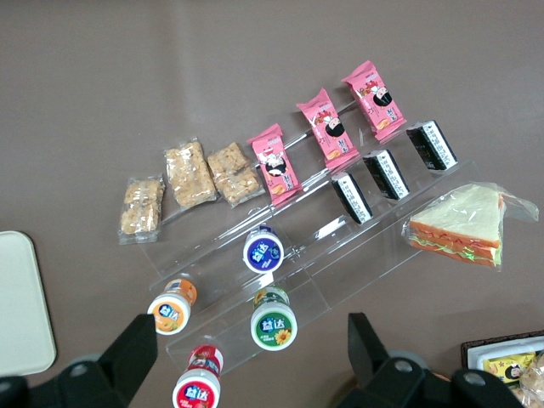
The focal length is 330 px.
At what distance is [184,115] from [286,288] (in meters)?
0.369

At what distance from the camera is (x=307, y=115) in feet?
1.752

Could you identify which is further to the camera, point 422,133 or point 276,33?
point 276,33

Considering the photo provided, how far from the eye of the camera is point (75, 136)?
57.6 cm

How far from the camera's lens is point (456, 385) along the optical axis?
9.0 cm

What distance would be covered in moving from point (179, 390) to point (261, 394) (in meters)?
0.310

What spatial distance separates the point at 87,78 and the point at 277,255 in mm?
460

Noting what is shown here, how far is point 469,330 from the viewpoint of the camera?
2.126 feet

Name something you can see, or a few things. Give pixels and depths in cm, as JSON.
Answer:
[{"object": "green gum", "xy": [272, 326], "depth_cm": 38.6}]

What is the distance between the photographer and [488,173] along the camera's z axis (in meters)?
0.620

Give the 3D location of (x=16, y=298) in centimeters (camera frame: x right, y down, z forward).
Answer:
(-47.3, 17.2, 59.2)

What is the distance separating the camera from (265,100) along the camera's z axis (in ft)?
1.930

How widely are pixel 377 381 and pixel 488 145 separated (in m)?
0.665

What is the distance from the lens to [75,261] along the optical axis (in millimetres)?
595

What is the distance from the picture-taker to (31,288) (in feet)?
1.942

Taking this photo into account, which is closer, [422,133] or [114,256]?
[422,133]

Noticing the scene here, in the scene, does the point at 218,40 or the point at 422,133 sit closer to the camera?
the point at 422,133

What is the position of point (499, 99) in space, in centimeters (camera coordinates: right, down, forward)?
(42.0, -19.8, 60.9)
